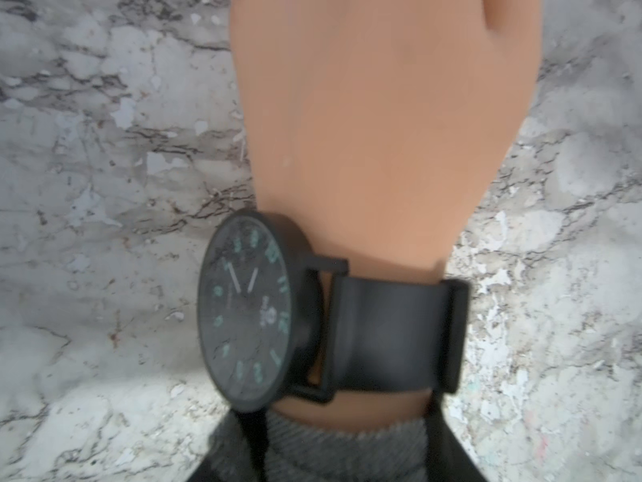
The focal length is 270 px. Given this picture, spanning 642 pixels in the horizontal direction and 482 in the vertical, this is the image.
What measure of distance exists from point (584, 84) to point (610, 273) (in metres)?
0.13

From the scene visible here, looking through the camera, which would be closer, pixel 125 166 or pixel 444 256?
pixel 444 256

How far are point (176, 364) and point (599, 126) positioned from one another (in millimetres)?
306

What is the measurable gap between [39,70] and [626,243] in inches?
14.28

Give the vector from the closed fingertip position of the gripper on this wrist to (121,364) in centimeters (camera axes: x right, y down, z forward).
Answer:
(-9.3, 0.0, 2.9)

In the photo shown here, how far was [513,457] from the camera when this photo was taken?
0.574 ft

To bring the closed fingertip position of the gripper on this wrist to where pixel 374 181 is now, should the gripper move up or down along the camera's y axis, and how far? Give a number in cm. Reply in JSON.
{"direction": "up", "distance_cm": 6.4}

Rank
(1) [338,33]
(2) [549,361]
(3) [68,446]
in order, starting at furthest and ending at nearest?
(2) [549,361] → (3) [68,446] → (1) [338,33]

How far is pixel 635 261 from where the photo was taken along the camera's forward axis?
19.9cm

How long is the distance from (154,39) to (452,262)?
7.34 inches

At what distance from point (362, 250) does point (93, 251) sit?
0.12 metres

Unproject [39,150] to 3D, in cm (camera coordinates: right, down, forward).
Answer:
(-11.7, -3.5, 11.6)

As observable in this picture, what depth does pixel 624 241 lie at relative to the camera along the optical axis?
196 mm

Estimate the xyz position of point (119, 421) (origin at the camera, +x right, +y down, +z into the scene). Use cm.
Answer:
(-9.1, 7.7, 12.4)

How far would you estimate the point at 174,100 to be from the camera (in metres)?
0.13

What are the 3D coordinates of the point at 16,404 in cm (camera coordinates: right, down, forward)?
(-12.7, 6.4, 11.6)

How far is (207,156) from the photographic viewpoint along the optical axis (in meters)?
0.13

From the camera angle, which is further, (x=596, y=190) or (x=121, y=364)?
(x=596, y=190)

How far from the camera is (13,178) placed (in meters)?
0.12

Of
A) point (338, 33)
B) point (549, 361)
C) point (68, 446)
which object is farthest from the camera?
point (549, 361)

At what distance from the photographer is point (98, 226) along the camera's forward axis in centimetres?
12.1

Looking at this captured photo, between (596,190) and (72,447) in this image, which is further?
(596,190)

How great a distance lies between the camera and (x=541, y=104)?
0.580 feet

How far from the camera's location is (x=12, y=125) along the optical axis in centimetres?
11.4

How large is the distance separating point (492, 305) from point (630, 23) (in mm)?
227

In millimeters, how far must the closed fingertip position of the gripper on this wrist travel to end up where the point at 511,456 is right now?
170

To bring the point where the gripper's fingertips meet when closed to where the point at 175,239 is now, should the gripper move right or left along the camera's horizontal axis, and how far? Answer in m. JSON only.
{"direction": "left", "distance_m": 0.071}
